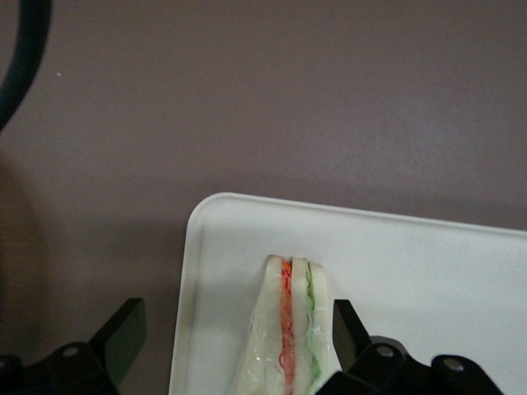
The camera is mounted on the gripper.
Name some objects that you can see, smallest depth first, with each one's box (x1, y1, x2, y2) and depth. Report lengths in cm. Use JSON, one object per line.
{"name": "wrapped sandwich", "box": [235, 256, 338, 395], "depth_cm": 22.8}
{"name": "white tray", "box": [170, 193, 527, 395], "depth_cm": 26.4}

